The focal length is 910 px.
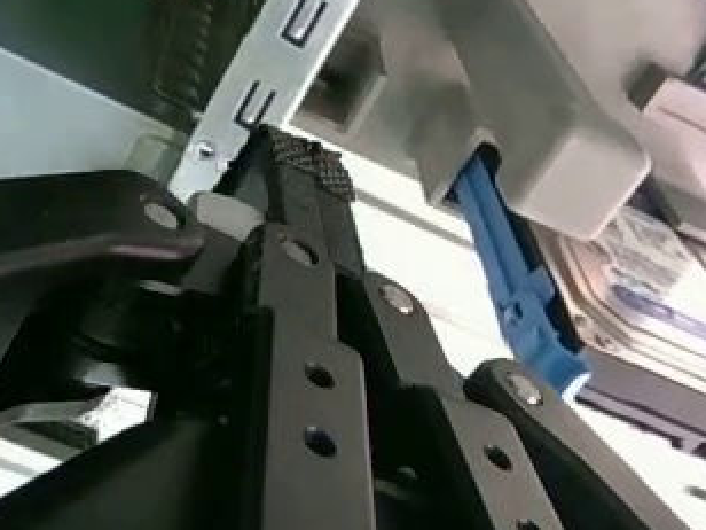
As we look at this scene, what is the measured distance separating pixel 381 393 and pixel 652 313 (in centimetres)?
20.7

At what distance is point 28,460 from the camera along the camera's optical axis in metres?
0.484

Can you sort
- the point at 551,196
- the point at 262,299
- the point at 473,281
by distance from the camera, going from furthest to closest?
1. the point at 473,281
2. the point at 551,196
3. the point at 262,299

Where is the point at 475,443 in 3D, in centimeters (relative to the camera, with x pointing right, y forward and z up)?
(1.2, 9.7, -1.8)

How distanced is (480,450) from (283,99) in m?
0.114

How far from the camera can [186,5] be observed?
0.271 meters

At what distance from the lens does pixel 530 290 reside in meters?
0.282

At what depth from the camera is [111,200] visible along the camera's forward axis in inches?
4.21

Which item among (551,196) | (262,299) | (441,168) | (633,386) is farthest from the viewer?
(441,168)

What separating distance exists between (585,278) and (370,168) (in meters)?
0.133

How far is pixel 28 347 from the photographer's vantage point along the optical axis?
10.1 centimetres

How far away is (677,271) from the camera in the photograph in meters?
0.339

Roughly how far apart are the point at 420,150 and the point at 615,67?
0.269ft

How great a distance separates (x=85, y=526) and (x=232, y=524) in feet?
0.038

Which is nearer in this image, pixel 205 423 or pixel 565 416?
pixel 205 423

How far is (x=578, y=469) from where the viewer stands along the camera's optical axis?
0.361 ft

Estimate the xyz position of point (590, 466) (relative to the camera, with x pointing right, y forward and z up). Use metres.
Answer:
(0.027, 0.110, -0.023)

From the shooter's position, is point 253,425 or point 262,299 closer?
point 253,425

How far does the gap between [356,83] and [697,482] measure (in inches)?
12.61

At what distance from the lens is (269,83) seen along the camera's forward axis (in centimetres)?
19.1

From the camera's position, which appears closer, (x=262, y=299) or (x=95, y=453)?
(x=95, y=453)

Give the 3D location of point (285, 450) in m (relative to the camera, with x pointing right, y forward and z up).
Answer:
(-0.006, 0.080, -0.016)

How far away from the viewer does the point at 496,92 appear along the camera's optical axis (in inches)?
11.33
